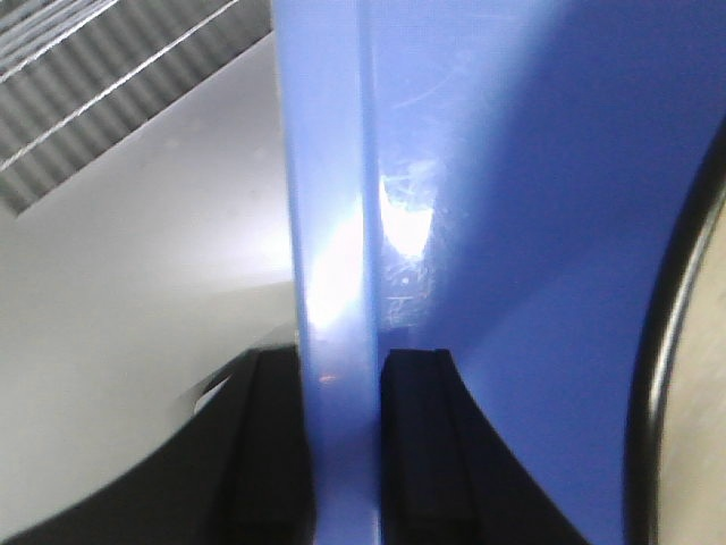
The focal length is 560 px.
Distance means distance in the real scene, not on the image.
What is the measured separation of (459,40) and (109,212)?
3.013ft

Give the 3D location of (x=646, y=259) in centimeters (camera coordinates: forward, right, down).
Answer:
(14.5, 7.6, 0.3)

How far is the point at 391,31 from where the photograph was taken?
0.427 feet

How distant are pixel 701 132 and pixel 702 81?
0.013 meters

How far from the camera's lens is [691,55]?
5.44 inches

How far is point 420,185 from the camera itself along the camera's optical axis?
132mm

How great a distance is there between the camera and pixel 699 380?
4.96 inches

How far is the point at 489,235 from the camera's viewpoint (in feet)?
0.448

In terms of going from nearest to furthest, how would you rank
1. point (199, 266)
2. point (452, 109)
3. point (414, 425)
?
point (414, 425) → point (452, 109) → point (199, 266)

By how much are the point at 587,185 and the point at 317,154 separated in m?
0.080

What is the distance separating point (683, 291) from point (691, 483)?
0.049 meters

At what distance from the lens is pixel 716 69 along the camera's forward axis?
0.140 meters

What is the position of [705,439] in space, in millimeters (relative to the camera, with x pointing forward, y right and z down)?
(126, 79, 43)

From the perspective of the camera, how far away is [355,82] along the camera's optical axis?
0.088 metres

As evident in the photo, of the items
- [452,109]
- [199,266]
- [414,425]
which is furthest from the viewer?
[199,266]

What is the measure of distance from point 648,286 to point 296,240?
0.335 ft

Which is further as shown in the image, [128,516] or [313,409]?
[313,409]

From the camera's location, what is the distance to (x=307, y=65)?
88mm

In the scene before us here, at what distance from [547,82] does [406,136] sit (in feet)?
0.118

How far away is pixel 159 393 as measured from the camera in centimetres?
103.5

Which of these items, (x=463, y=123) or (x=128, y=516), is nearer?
(x=128, y=516)

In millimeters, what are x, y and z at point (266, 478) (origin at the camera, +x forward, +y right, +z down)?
(78, -12, 32)

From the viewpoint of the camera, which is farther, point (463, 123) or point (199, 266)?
point (199, 266)
